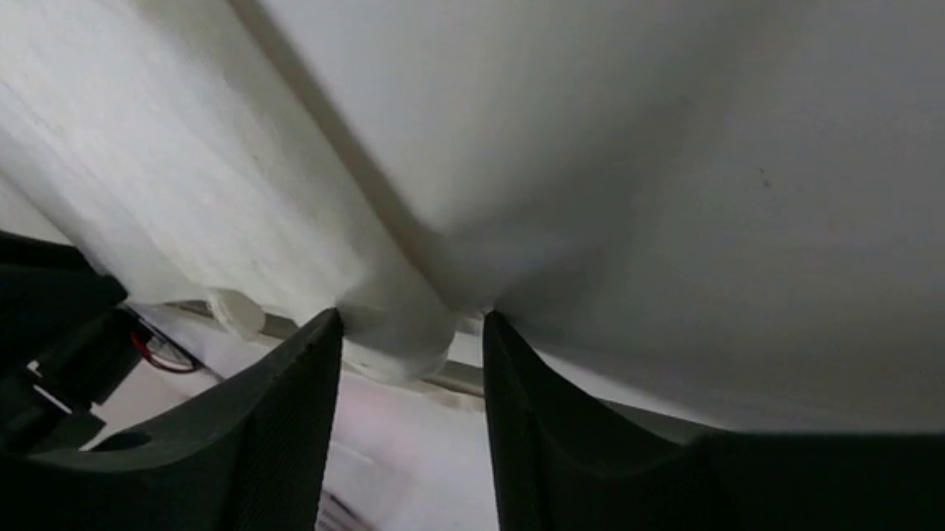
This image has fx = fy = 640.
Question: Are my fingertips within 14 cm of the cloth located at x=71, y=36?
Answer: Yes

